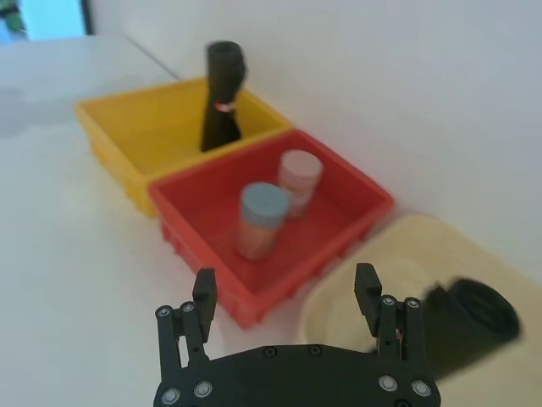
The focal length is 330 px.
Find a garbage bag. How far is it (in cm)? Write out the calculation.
Position in the image: (474, 326)
Opposite edges: (450, 283), (481, 356)
Span in pixels = √((481 − 450)² + (356 − 283)²) = 79 px
Real span ≈ 4.8 cm
Depth = focal length × real span ÷ span in pixels = 330 × 4.8 ÷ 79 = 20.1 cm
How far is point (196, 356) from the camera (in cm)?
12.6
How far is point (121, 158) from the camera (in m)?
0.367
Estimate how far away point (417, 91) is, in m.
0.353
